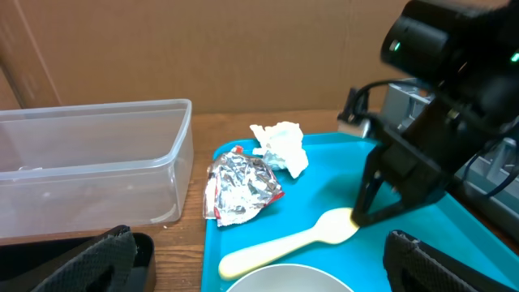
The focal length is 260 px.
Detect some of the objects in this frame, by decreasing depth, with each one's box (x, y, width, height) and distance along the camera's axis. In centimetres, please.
1. blue tray: [201, 133, 318, 159], 39.3 cm
2. crumpled white tissue: [250, 122, 58, 56], 39.2 cm
3. silver foil wrapper: [204, 147, 80, 79], 32.2 cm
4. cream plastic spoon: [219, 208, 139, 72], 29.6 cm
5. clear plastic container: [0, 100, 193, 138], 26.4 cm
6. black plastic container: [0, 233, 156, 59], 25.4 cm

